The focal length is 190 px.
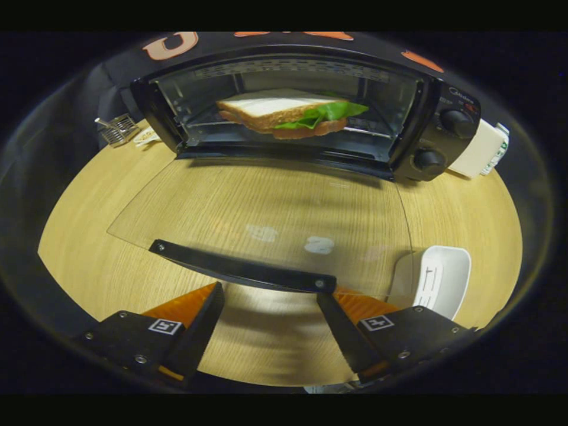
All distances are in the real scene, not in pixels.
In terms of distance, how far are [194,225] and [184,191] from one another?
0.067 metres

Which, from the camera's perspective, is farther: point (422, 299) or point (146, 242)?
point (146, 242)

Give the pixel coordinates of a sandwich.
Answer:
(286, 112)

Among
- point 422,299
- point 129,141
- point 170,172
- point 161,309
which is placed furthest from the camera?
point 129,141

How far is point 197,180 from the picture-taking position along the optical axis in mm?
252

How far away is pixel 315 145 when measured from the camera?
0.737 feet

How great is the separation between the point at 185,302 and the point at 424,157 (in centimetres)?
25.8

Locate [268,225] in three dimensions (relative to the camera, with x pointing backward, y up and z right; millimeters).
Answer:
(-208, -15, -17)

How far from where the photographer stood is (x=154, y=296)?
166mm

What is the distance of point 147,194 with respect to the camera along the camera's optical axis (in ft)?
0.819

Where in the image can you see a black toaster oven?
(435, 127)

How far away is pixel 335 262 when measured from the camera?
0.594 feet

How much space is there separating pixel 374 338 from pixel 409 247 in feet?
0.513

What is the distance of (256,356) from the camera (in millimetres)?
133

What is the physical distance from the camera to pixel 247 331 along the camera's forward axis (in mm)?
148

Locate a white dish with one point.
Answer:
(441, 278)

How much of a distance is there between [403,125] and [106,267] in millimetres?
432

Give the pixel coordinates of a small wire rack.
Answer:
(116,129)

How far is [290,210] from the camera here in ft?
0.707

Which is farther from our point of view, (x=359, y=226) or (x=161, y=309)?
(x=359, y=226)

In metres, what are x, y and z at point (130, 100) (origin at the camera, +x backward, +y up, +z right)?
(-0.564, 0.668, -0.743)

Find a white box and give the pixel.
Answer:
[485, 148]
